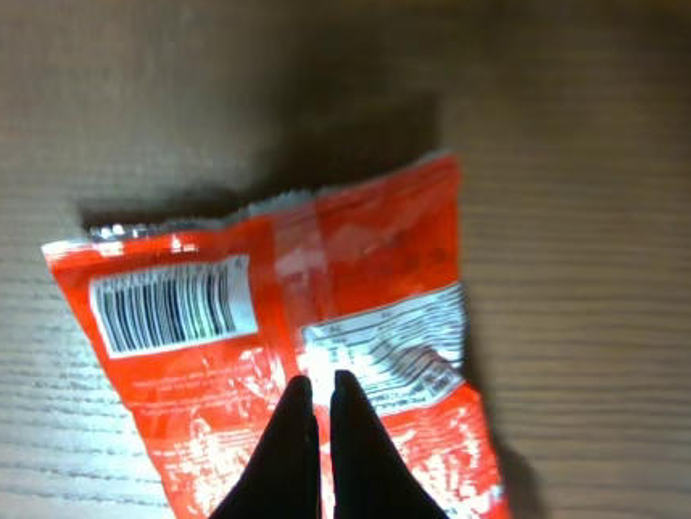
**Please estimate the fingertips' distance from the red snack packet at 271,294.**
3.9 cm.

